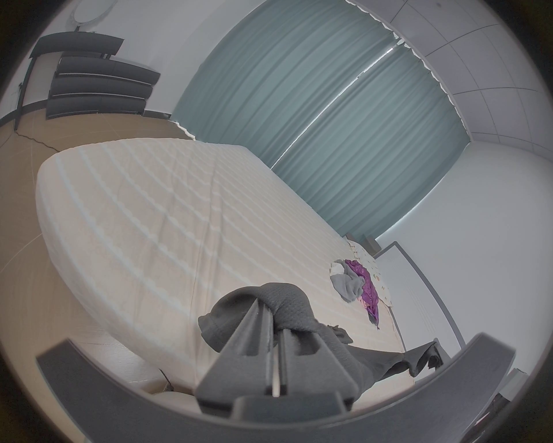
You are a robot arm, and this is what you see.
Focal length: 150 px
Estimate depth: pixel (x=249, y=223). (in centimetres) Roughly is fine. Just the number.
55

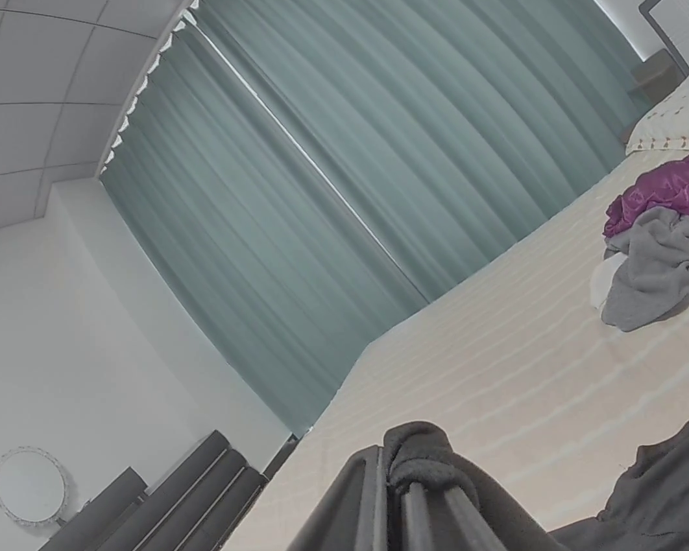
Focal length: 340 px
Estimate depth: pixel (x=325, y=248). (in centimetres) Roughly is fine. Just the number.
199

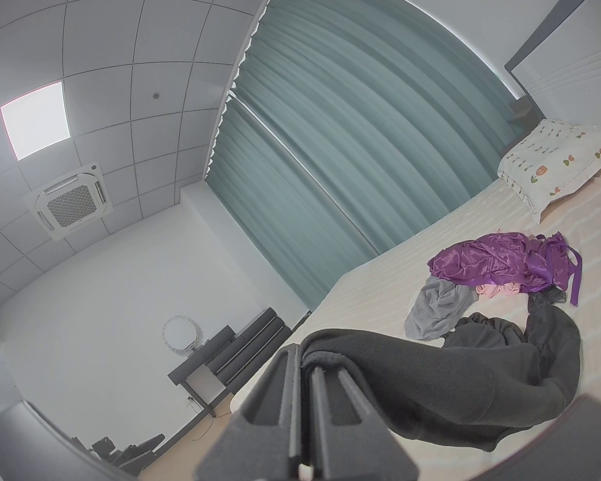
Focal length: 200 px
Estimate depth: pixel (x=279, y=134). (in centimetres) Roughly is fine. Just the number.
198

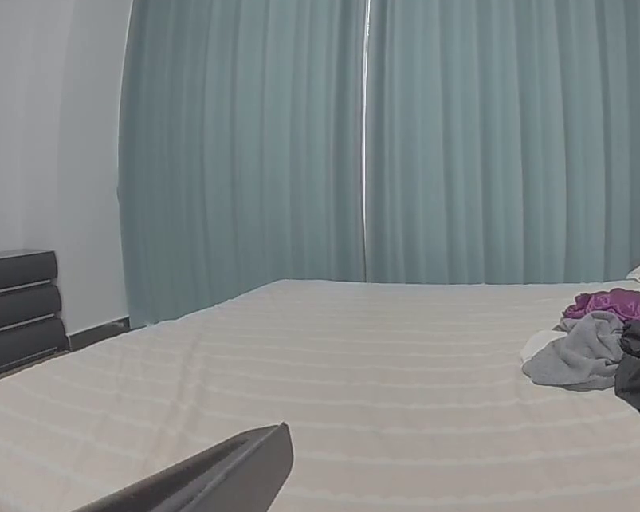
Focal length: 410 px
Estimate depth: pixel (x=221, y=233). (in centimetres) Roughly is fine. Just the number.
239

